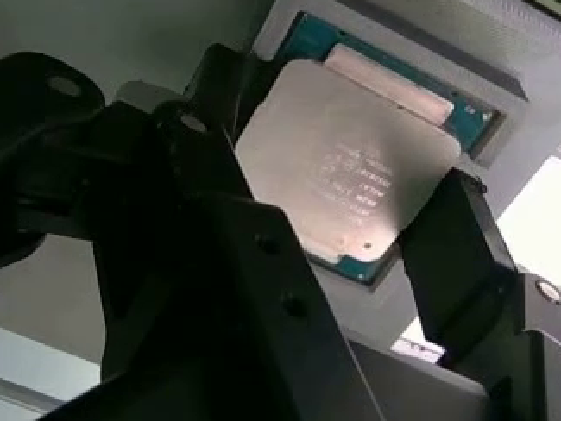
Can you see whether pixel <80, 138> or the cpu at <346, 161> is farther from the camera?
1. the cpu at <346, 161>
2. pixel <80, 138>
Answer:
1. the cpu at <346, 161>
